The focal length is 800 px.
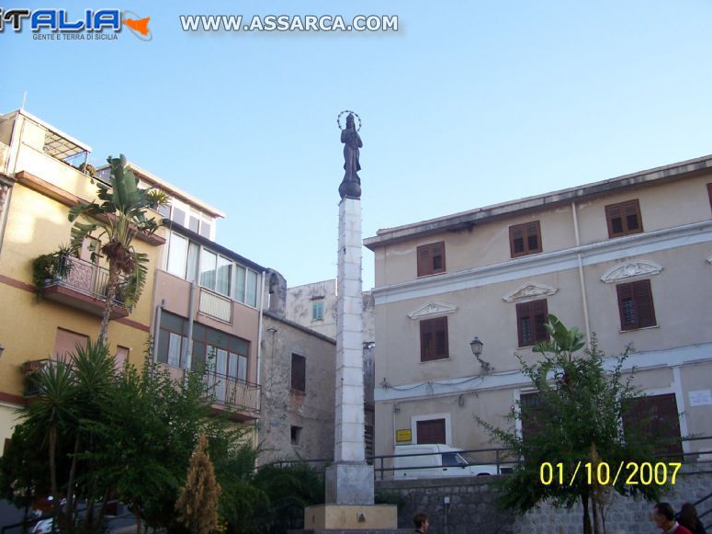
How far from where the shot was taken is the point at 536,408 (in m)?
15.5

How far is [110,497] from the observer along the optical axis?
1491 cm

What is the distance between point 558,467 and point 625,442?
1.34 metres

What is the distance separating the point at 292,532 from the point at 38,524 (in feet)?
20.2

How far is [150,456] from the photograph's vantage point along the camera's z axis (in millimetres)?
13797

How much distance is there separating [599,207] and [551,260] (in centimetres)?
227

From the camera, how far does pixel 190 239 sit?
27347mm

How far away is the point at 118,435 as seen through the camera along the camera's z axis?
13766 mm

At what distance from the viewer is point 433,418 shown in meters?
26.8

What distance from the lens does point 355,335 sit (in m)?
18.6

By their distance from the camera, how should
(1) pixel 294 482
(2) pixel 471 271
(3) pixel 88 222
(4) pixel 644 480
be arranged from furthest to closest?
(2) pixel 471 271 > (3) pixel 88 222 > (1) pixel 294 482 > (4) pixel 644 480

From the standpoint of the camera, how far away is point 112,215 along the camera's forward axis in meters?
23.9

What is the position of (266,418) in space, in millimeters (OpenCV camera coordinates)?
(-3145, 5349, 28267)

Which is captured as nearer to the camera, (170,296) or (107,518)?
(107,518)

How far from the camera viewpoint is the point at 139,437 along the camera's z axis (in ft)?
45.7

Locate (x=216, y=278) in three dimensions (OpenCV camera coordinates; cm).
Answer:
(-487, 42, 2797)

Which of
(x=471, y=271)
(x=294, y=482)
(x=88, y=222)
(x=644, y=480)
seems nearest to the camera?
(x=644, y=480)

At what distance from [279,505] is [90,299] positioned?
7.95 m

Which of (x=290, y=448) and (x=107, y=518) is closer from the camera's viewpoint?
(x=107, y=518)

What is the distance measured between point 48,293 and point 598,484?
15275 millimetres

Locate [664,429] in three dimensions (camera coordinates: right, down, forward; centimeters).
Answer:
(613, 323, 1593)

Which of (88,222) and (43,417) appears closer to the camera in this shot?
(43,417)

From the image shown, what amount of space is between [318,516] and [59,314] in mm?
10015
